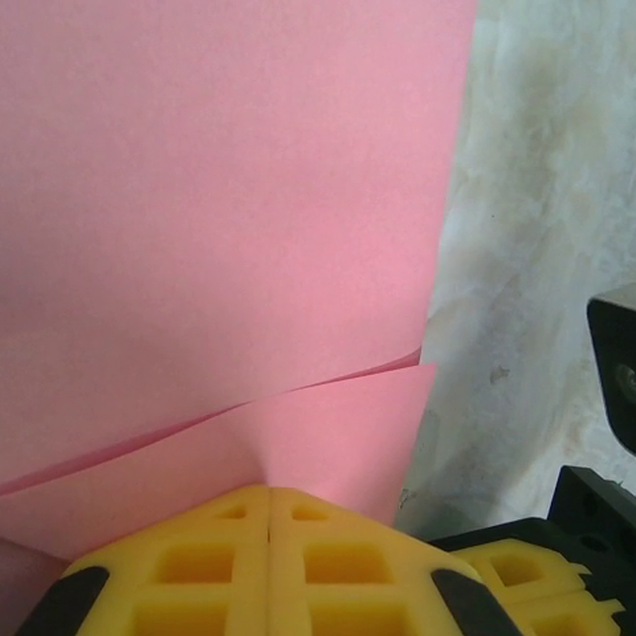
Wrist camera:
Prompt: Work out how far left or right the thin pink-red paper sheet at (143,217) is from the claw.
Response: left: 16 mm

